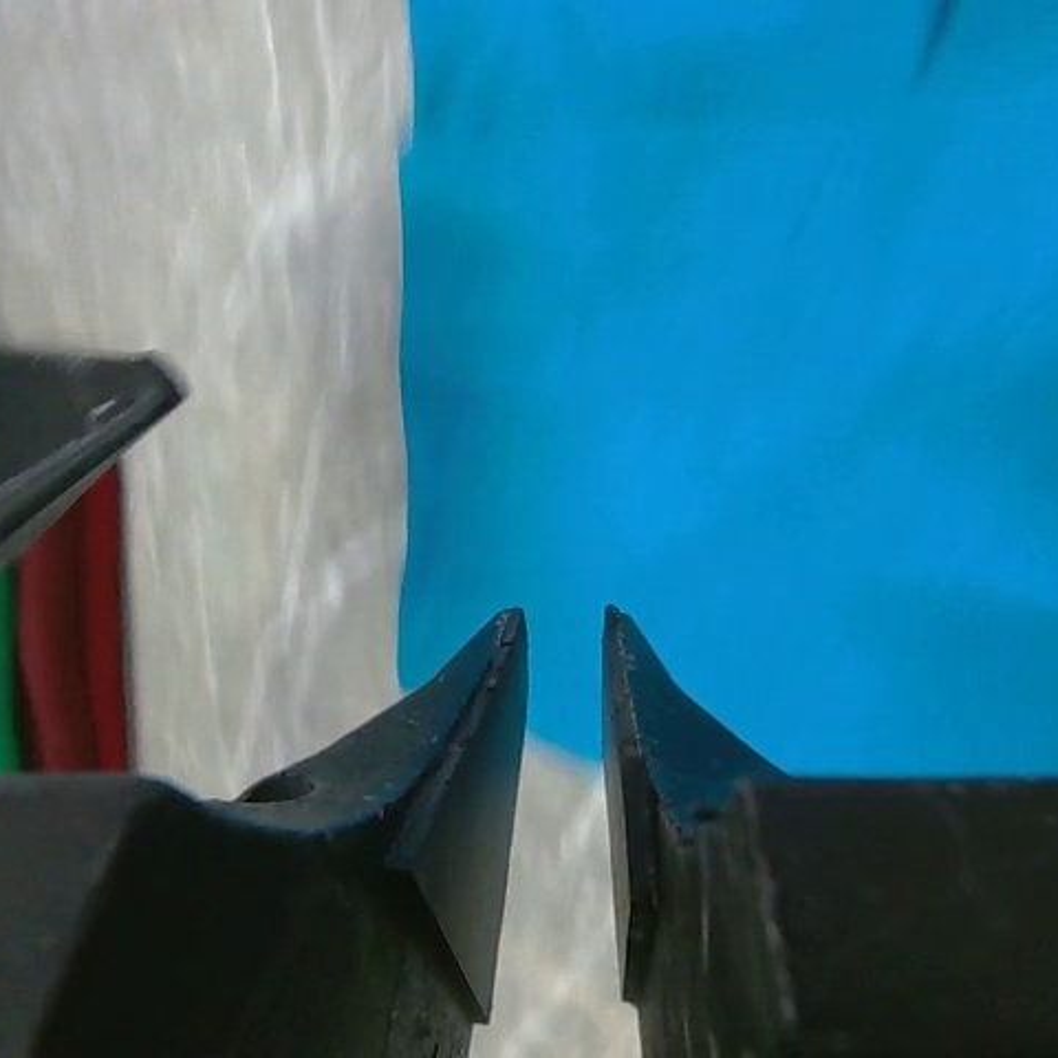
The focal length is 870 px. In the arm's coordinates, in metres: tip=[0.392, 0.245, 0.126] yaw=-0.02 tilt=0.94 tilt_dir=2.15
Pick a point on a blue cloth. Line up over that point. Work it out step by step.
Blue cloth: at (787, 285)
Where the gripper would land: (819, 547)
Gap right in the picture ≈ -0.009 m
Gap up in the picture ≈ 0.068 m
Picture right, in the arm's axes = (cos(yaw), sin(yaw)) = (cos(-0.02), sin(-0.02)) = (1.000, -0.020)
Picture up, in the arm's axes = (-sin(yaw), cos(yaw)) = (0.020, 1.000)
Move = gap right × picture right + gap up × picture up = -0.009 × (1.000, -0.020) + 0.068 × (0.020, 1.000) = (-0.008, 0.068) m
Goal = tip + move = (0.392, 0.245) + (-0.008, 0.068) = (0.384, 0.313) m
Distance to move = √((-0.008)² + 0.068²) = 0.068 m
Lined up before the move (within 0.02 m)? 0.068 ≥ 0.02, so no
